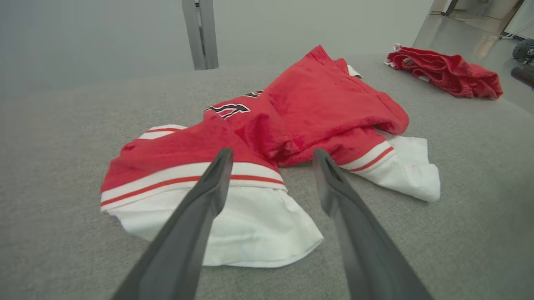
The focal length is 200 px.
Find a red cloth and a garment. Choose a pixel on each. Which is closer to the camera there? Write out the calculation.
Red cloth: at (460, 77), depth ≈ 33.3 cm
Garment: at (318, 109), depth ≈ 22.6 cm
Compare the depths: 22.6 < 33.3
Closer to the camera: garment
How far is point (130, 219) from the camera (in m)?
0.142
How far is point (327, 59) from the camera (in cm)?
36.5
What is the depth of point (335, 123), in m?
0.202
